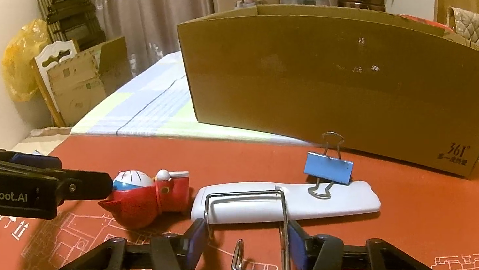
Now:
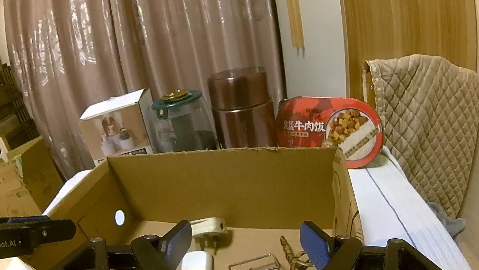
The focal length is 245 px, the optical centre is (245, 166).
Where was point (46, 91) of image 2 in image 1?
[124, 4]
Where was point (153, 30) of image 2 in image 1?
out of view
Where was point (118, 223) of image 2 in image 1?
hidden
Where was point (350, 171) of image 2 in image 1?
hidden
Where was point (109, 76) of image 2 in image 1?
out of view
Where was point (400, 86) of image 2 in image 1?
[474, 33]
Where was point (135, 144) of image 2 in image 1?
hidden
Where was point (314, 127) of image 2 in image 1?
hidden
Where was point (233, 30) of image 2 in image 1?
out of view
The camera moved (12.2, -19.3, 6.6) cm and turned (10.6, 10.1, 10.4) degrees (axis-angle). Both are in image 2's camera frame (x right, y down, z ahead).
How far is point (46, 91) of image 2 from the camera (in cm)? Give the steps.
Same point in image 1: (124, 4)
Lens distortion: too large to triangulate
Estimated depth ≈ 120.1 cm
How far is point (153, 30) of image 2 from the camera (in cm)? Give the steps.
Same point in image 1: out of view, so can't triangulate
Estimated depth ≈ 112.2 cm
